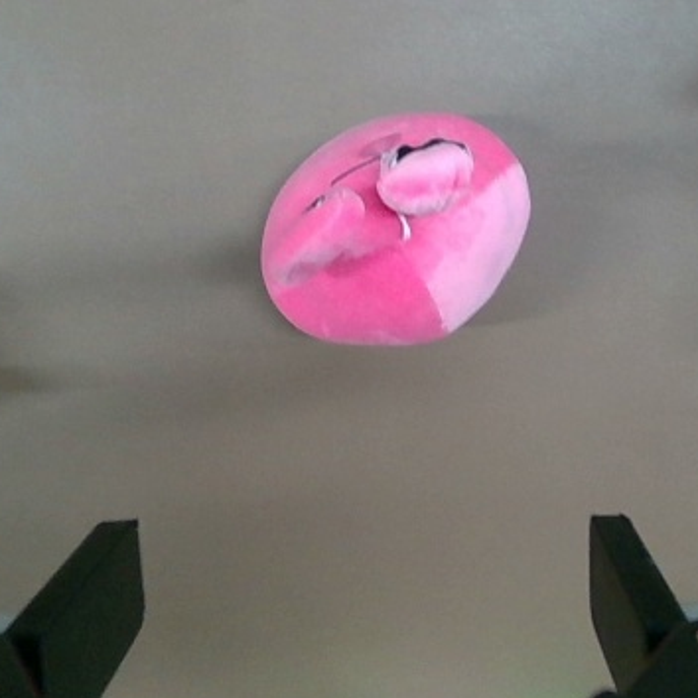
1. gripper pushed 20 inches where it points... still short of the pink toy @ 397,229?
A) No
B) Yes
A) No
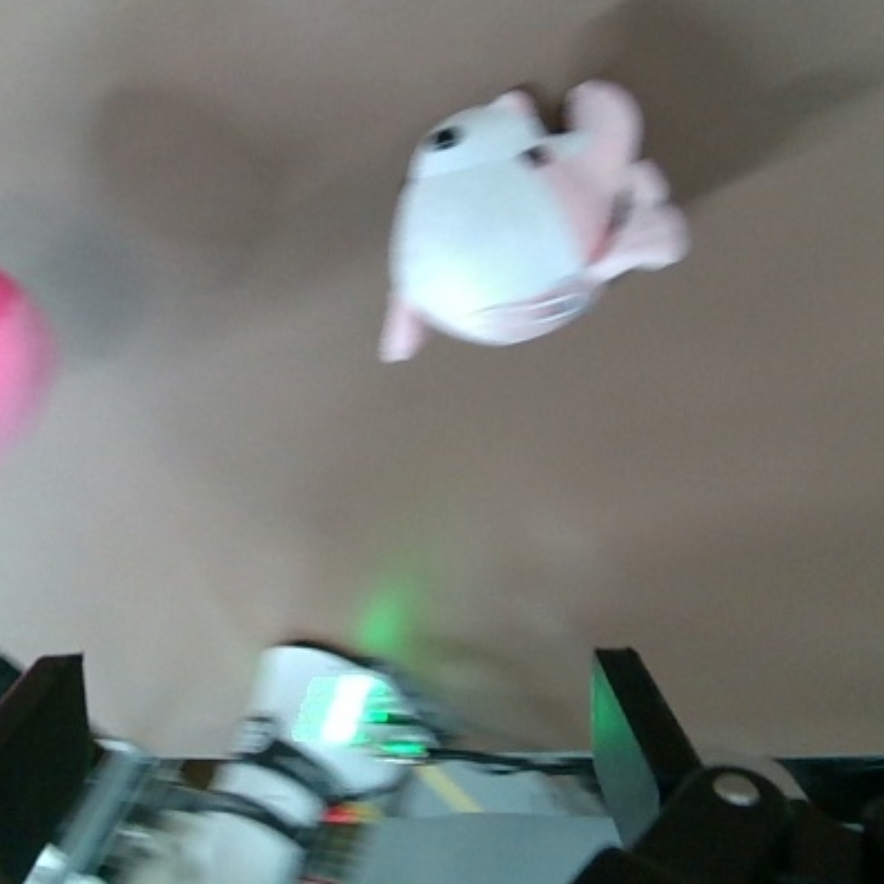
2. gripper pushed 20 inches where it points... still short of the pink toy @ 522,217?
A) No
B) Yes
A) No
